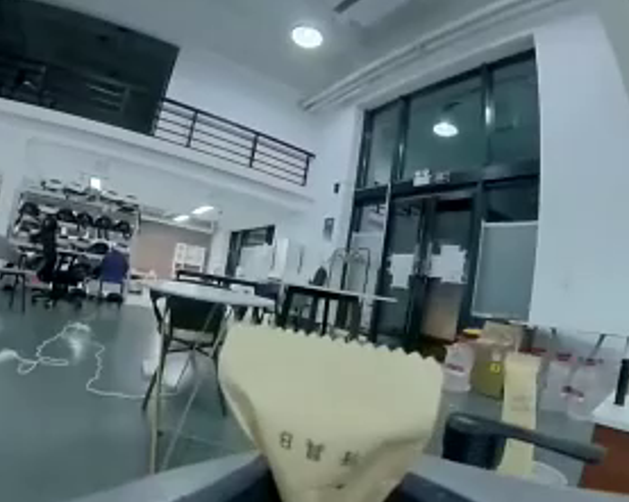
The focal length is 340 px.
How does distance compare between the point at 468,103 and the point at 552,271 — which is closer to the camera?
the point at 552,271

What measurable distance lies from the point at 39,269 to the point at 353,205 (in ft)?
17.183

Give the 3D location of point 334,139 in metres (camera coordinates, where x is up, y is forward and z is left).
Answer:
(2.275, 6.879, -0.418)

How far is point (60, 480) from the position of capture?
790 millimetres

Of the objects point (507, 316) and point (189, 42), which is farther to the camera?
point (189, 42)

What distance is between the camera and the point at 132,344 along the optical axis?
2681mm

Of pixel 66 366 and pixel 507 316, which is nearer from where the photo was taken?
pixel 66 366

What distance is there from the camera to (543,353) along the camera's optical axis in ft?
9.460

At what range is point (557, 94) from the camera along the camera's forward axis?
11.343 ft

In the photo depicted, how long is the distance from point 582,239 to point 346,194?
4166mm

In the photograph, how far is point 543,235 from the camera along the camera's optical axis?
3426 millimetres

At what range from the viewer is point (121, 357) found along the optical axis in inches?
87.60

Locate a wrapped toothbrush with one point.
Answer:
[328, 450]

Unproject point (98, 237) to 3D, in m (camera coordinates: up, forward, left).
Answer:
(0.263, 4.945, 3.430)

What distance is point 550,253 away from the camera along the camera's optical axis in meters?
3.338

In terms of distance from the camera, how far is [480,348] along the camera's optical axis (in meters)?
3.086

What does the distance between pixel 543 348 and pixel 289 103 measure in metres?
6.400

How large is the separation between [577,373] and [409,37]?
554.0cm
